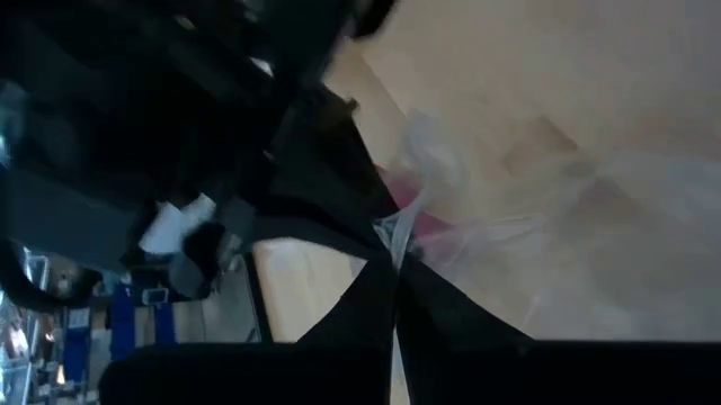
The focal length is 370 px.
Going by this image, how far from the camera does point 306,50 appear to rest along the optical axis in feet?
0.382

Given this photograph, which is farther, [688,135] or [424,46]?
[424,46]

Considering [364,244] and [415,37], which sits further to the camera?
[415,37]

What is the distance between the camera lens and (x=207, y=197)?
0.147m

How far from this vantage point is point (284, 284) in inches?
23.48

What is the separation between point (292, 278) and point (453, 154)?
1.191ft

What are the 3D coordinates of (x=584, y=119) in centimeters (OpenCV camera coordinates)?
(13.1, -5.1, 21.4)

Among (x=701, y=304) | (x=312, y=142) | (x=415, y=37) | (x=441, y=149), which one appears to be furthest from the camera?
(x=415, y=37)

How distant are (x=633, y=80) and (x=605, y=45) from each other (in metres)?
0.028

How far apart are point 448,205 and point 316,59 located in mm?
208

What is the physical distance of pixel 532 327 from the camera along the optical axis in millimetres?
238

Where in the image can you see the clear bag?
(397, 219)

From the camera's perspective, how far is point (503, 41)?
10.27 inches

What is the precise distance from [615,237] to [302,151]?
0.176m

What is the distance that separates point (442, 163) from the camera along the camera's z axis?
0.309 m

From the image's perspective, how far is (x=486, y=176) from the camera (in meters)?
0.271

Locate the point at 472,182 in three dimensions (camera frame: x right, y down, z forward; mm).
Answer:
(85, -18, 282)

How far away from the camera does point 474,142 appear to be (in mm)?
281
